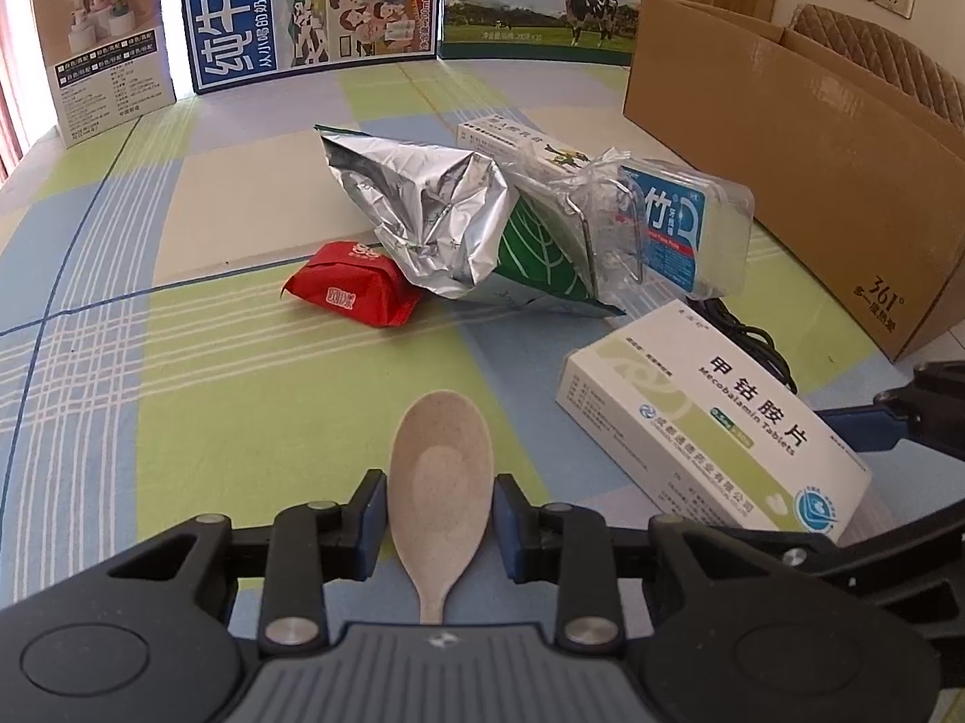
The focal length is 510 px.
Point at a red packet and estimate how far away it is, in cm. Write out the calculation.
Pixel: (347, 278)
Endpoints: (343, 314), (369, 248)
Size in the image = sqrt((369 - 343)^2 + (314 - 248)^2) = 71 px
Actual size: about 3.3 cm
Distance = focal length * actual size / size in the image = 510 * 3.3 / 71 = 23.7 cm
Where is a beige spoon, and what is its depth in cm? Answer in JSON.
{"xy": [442, 455], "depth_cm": 15.9}
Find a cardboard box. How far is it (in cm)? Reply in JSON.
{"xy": [705, 430], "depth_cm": 16.0}
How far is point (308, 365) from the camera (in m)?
0.21
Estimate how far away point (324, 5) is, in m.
0.43
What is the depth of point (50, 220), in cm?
29.4
